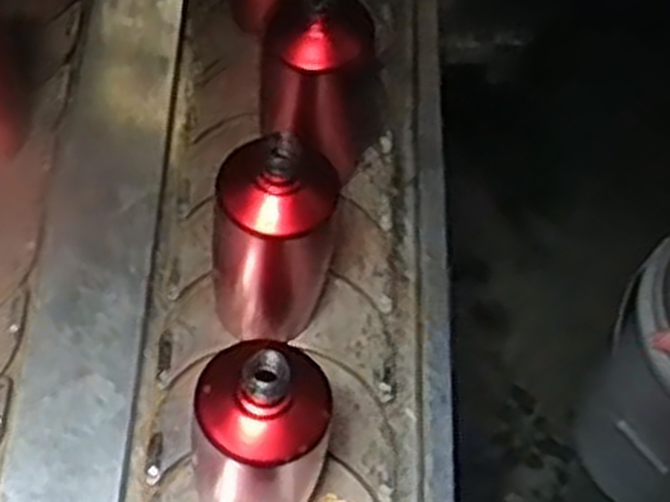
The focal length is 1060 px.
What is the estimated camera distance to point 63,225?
32.63 inches

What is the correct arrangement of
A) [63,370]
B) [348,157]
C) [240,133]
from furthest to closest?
[240,133]
[348,157]
[63,370]

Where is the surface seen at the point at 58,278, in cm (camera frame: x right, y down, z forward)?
(-21.5, 2.1, 80.3)

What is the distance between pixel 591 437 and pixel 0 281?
0.903 metres

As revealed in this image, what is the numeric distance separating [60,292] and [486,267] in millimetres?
1030

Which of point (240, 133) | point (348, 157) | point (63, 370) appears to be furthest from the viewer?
point (240, 133)

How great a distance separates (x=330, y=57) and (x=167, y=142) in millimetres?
214

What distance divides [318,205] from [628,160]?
1.053 metres

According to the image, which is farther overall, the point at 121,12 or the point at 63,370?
the point at 121,12

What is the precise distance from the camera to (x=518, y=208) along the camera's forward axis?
5.719ft

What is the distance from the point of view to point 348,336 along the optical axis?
821mm

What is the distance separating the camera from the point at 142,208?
0.857 meters

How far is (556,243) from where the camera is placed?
1754mm

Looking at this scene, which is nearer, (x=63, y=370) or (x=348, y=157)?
(x=63, y=370)

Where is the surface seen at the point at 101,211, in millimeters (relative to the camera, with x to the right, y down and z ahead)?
(-189, -32, 841)

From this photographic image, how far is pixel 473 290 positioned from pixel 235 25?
2.678 feet

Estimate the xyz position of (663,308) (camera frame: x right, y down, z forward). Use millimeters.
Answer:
(377, 69, 1305)

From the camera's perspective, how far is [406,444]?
0.788 m

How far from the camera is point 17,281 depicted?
81.4 centimetres

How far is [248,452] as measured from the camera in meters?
0.592

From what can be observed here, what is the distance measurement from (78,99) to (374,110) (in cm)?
25.8

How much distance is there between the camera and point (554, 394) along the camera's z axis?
1597 mm
